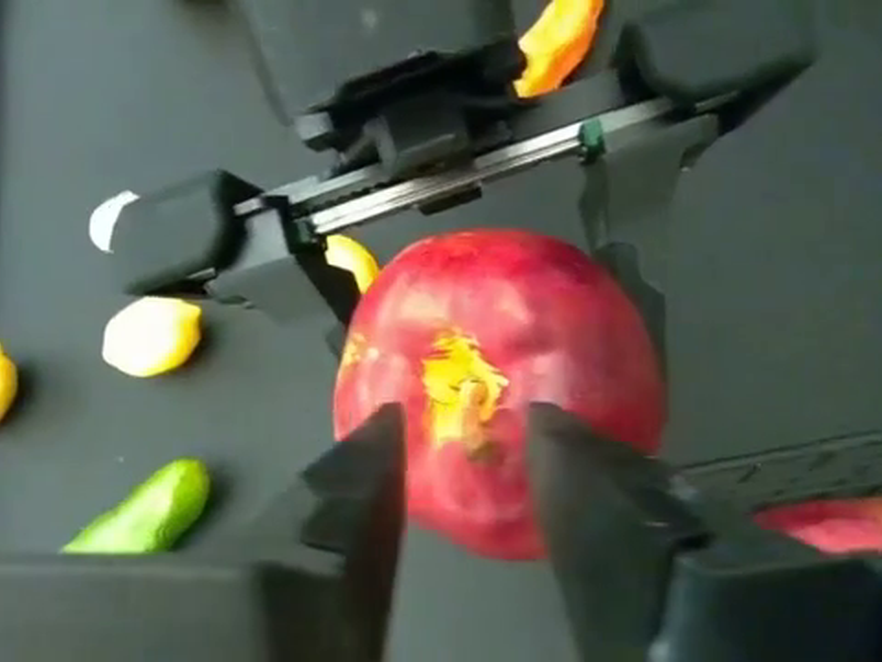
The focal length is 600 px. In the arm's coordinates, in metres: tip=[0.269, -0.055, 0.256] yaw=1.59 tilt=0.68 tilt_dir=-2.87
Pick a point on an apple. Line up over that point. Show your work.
Apple: at (467, 467)
Spot straight below the gripper: (475, 449)
Error right in the image: about -0.002 m
Error up in the image: about -0.003 m
Image right, in the arm's axes = (cos(yaw), sin(yaw)) = (cos(1.59), sin(1.59)) = (-0.019, 1.000)
Image up, in the arm's axes = (-sin(yaw), cos(yaw)) = (-1.000, -0.019)
Move = error right * image right + error up * image up = -0.002 * (-0.019, 1.000) + (-0.003) * (-1.000, -0.019) = (0.003, -0.002) m
Target = tip + move = (0.269, -0.055) + (0.003, -0.002) = (0.272, -0.057) m
Length of the move = sqrt(0.003^2 + (-0.002)^2) = 0.004 m
Lined up before the move (within 0.02 m)? 0.004 < 0.02, so yes
